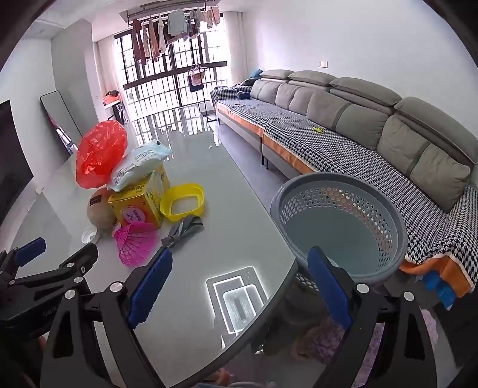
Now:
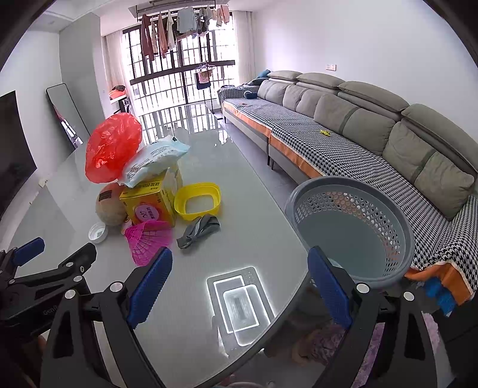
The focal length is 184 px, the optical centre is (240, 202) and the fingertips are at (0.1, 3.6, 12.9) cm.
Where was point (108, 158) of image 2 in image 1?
[96, 164]
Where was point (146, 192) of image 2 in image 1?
[131, 195]
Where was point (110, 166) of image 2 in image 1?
[99, 172]
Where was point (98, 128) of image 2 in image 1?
[86, 136]
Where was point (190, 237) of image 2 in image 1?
[174, 237]
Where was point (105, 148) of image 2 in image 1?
[92, 155]
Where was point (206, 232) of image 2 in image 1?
[189, 232]
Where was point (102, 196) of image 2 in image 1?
[92, 201]
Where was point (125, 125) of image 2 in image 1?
[110, 132]
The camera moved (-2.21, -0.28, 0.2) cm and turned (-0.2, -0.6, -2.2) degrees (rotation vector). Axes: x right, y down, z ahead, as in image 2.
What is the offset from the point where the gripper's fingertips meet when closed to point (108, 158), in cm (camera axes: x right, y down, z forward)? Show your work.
Match in image 1: (96, 164)
Lens distortion: too large to triangulate
Depth by eye ≈ 20.2 cm
Right of the camera ≈ -18.3 cm
Down from the camera ≈ -6.2 cm
From the fingertips = (right, down, depth) − fingertips = (-18.3, -6.2, 20.2) − (0.1, 3.6, 12.9) = (-18.4, -9.8, 7.3) cm
Is that point where the fingertips would close? no
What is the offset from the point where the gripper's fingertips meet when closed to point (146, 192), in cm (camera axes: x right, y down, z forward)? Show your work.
Match in image 1: (131, 195)
Lens distortion: too large to triangulate
Depth by eye ≈ 22.0 cm
Right of the camera ≈ -12.3 cm
Down from the camera ≈ -1.3 cm
From the fingertips = (right, down, depth) − fingertips = (-12.3, -1.3, 22.0) − (0.1, 3.6, 12.9) = (-12.4, -4.9, 9.1) cm
Is that point where the fingertips would close? no
